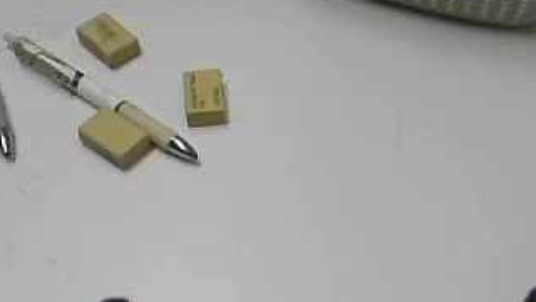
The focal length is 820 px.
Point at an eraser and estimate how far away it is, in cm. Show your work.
Position in the image: (101, 32)
Edge pixels: (88, 22), (130, 59)
Size in pixels = √((130 - 88)² + (59 - 22)²) = 56 px
Actual size ≈ 3.3 cm
Depth = focal length × actual size / size in pixels = 820 × 3.3 / 56 = 48.3 cm
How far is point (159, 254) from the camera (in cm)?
39.7
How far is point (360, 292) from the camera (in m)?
0.39
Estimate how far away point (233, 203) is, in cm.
41.7
